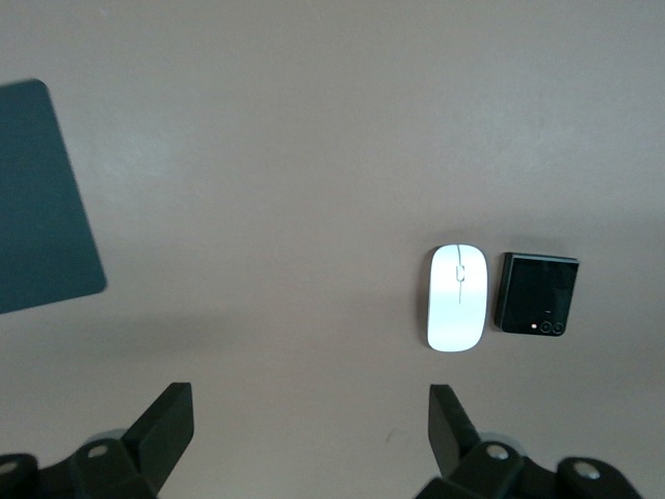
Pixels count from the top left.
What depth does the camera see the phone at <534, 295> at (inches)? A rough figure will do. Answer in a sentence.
The camera is separated from the phone at <534, 295> by 16 inches.
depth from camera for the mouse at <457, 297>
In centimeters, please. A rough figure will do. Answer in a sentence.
Seen from the camera, the mouse at <457, 297> lies at a depth of 40 centimeters.
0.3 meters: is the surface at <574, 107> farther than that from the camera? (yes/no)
yes
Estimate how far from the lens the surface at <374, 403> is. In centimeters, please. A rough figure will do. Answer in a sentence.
The camera is separated from the surface at <374, 403> by 44 centimeters.
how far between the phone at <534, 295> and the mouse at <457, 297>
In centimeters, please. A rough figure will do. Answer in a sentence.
The direct distance between the phone at <534, 295> and the mouse at <457, 297> works out to 9 centimeters.
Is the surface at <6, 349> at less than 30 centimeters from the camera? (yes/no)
no
